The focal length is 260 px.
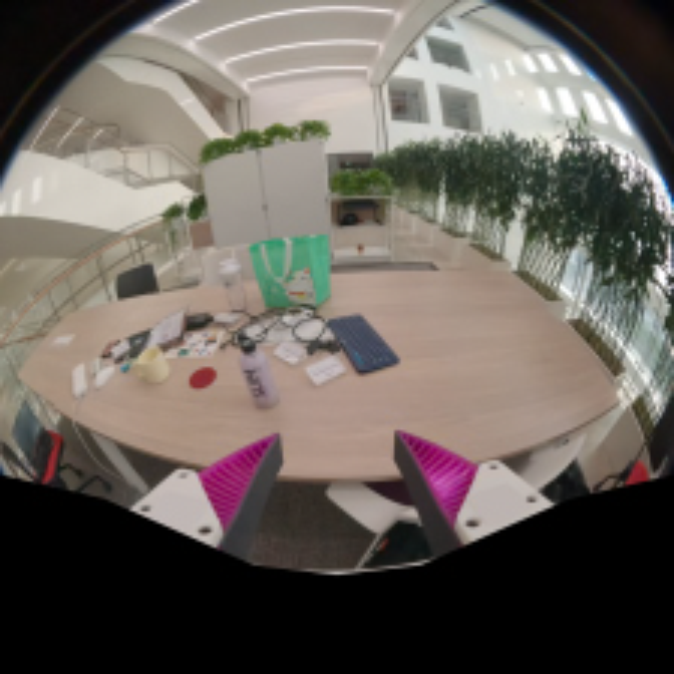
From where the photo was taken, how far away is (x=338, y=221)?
346.5 centimetres

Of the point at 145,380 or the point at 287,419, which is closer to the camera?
the point at 287,419

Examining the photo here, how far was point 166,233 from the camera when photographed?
317.9 centimetres

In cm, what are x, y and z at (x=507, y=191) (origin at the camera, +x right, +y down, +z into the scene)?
(177.4, -152.3, 200.8)

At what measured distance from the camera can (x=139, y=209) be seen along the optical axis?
3.487 meters

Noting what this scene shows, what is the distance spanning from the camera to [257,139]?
2500 millimetres

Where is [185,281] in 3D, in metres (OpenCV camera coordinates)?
(-2.456, -0.867, 3.627)

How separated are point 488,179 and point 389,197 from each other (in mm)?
1334

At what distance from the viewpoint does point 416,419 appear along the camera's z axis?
55.0 cm

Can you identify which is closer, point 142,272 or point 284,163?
point 142,272

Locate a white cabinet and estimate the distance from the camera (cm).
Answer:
(266,194), 287.7 cm

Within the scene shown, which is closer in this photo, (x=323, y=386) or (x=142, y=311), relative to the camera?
(x=323, y=386)

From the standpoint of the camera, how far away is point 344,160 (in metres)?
5.551

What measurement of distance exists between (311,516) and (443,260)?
3.581 m

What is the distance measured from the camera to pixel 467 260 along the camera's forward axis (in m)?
3.003

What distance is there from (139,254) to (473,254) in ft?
20.149

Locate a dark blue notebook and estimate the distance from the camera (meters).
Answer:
(365, 344), 0.778 meters

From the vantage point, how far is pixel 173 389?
660mm

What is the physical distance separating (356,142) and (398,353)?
22.973 feet

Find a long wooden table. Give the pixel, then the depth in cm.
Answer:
[452, 356], 71.7 cm
